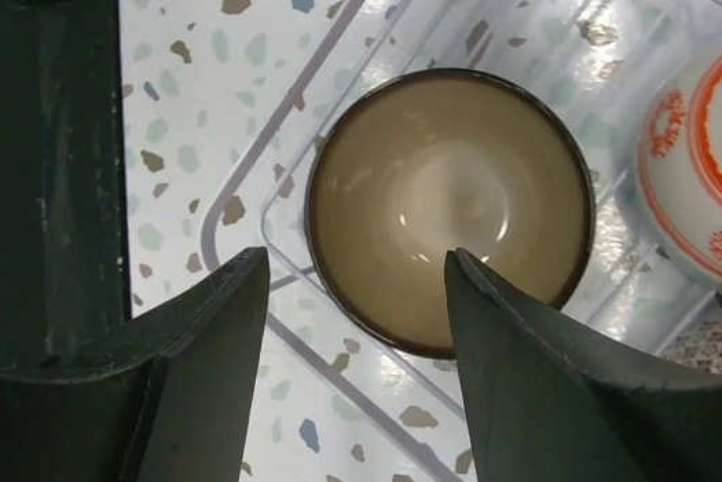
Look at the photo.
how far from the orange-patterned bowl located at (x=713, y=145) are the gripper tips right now ~0.135 m.
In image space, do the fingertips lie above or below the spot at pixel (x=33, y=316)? Above.
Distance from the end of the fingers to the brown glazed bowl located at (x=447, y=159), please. ~0.119 m.
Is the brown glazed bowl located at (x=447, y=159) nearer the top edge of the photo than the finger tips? Yes.
